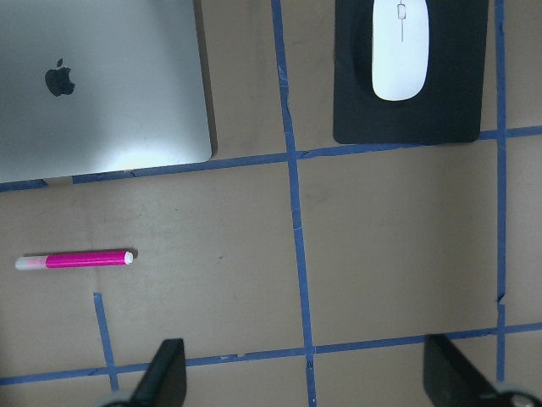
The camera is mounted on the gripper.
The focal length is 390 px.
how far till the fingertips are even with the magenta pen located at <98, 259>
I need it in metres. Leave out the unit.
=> 0.287
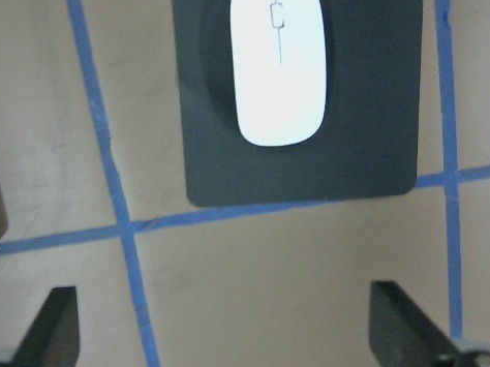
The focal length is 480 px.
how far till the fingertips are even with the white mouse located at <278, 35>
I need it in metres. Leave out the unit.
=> 0.150
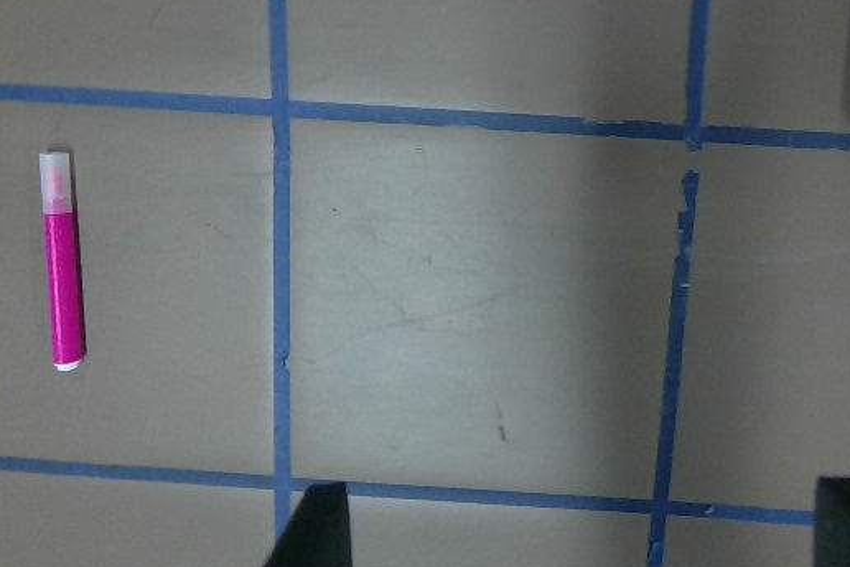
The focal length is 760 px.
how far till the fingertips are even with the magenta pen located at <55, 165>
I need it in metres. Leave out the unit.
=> 0.277
